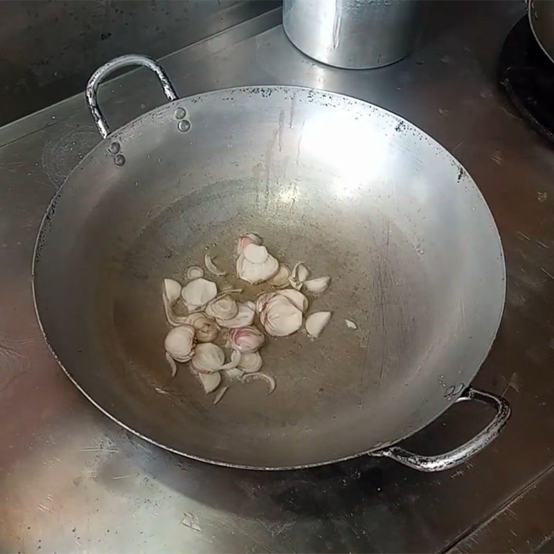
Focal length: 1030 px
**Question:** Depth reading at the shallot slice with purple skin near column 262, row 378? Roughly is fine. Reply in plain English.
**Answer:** Around 77 centimetres.

